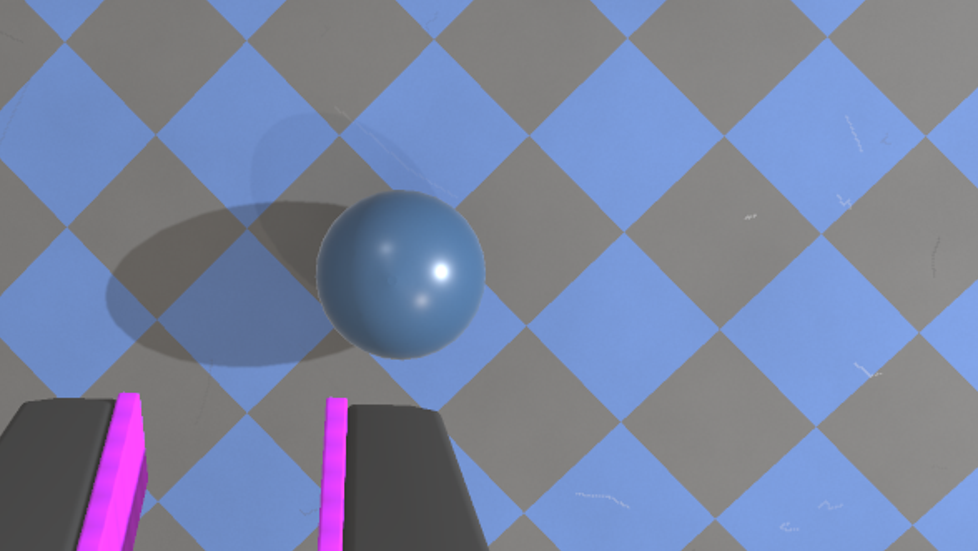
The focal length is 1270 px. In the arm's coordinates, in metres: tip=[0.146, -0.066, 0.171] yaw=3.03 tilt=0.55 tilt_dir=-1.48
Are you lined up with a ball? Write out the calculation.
Ball: at (400, 275)
Spot straight below the gripper: (422, 277)
Error right in the picture ≈ -0.005 m
Error up in the picture ≈ 0.000 m
Picture right, in the arm's axes = (cos(yaw), sin(yaw)) = (cos(3.03), sin(3.03)) = (-0.994, 0.111)
Picture up, in the arm's axes = (-sin(yaw), cos(yaw)) = (-0.111, -0.994)
Move = error right · picture right + error up · picture up = -0.005 · (-0.994, 0.111) + 0.000 · (-0.111, -0.994) = (0.005, -0.001) m
New position = tip + move = (0.146, -0.066) + (0.005, -0.001) = (0.151, -0.067) m
Distance to move = √(0.005² + (-0.001)²) = 0.005 m
Lined up (within 0.02 m)? 0.005 < 0.02, so yes
